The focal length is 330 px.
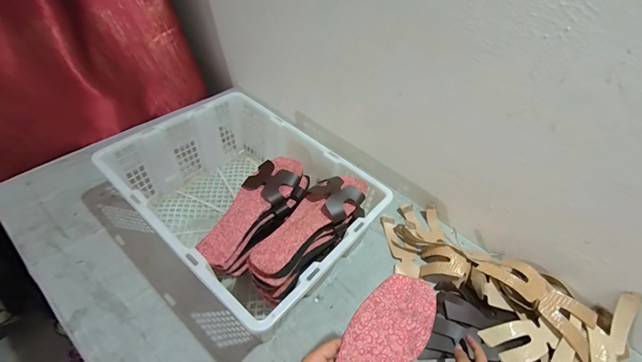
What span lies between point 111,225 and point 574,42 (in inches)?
35.85

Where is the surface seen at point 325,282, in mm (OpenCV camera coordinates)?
(11, 206, 672)

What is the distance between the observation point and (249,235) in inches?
23.42

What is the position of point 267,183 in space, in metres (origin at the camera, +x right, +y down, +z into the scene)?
(-0.098, 0.005, 0.616)

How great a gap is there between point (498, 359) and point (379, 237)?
0.317m

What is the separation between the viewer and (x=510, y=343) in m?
0.580

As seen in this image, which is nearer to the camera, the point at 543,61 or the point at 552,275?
the point at 543,61

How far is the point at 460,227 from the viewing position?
771 millimetres

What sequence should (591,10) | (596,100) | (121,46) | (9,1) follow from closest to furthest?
(591,10), (596,100), (9,1), (121,46)

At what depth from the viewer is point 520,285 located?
0.618m

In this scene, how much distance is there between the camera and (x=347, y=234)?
0.559 m

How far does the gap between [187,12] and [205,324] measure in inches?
37.02

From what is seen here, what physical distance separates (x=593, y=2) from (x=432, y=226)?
51.5cm

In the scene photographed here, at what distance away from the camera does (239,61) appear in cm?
110.4

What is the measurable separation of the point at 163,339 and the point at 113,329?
89mm

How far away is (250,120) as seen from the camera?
848 millimetres

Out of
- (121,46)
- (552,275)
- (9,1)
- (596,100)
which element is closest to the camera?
(596,100)

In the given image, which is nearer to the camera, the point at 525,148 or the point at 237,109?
the point at 525,148

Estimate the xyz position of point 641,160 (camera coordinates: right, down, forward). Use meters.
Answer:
(0.471, -0.030, 0.465)

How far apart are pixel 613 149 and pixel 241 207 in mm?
606

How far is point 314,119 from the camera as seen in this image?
38.63 inches

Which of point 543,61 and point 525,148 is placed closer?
point 543,61

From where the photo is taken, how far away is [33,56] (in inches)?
30.19
